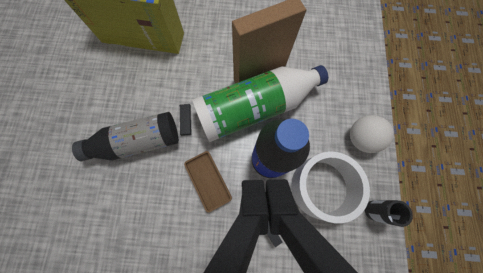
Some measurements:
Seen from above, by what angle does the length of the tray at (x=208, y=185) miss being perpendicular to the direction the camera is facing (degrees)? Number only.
62

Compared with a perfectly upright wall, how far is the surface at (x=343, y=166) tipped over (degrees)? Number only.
0

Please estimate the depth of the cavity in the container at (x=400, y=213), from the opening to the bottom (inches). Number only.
2.0

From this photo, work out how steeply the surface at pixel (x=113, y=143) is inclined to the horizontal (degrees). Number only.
23

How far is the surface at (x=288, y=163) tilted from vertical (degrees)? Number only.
30

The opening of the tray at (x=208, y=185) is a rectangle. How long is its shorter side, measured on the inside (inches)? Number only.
1.5

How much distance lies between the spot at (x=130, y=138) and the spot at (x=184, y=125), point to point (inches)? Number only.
3.2

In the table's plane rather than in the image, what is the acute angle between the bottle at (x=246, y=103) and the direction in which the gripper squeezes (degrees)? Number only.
22

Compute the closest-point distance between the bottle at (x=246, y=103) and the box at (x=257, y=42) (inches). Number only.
0.2

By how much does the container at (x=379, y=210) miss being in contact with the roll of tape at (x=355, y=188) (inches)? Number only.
0.8

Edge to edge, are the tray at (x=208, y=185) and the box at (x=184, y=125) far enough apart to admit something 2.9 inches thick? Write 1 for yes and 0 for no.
0

